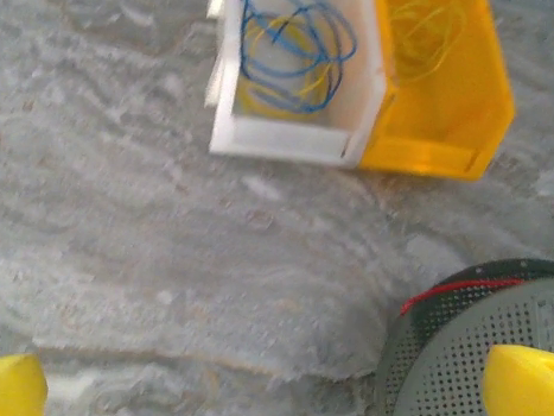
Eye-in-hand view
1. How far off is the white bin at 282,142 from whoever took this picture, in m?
0.350 meters
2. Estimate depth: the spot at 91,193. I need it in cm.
32.6 centimeters
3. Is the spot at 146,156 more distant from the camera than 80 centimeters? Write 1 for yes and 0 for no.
0
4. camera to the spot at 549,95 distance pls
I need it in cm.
53.8 centimeters
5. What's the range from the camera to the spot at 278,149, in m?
0.351 meters
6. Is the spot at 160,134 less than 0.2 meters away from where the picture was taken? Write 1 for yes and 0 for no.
0
